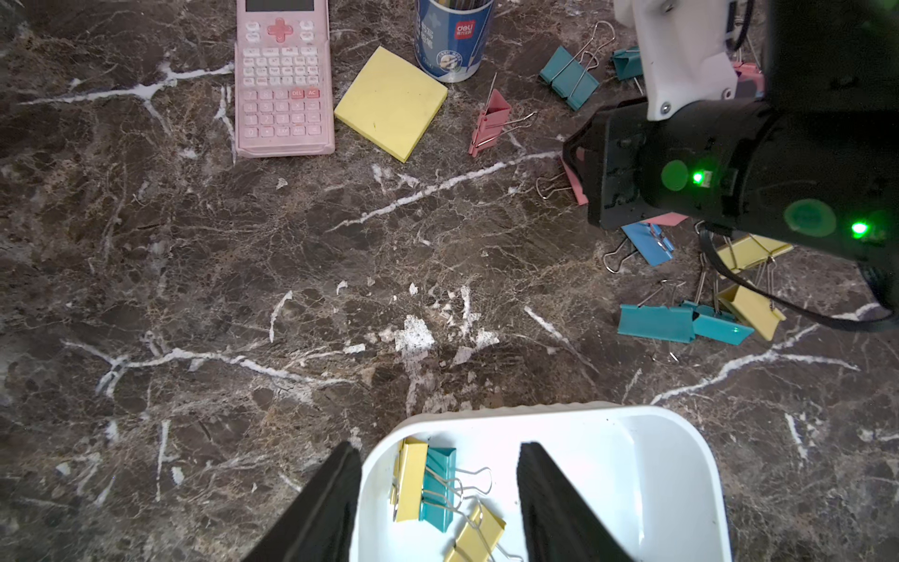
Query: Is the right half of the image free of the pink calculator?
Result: yes
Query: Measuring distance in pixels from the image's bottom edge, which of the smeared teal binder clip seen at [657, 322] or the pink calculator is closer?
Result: the smeared teal binder clip
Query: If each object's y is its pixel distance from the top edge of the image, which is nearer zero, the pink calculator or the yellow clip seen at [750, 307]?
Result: the pink calculator
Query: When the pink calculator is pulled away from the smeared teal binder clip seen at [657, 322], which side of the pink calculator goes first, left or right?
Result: left
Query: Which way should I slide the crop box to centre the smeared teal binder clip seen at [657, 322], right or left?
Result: right
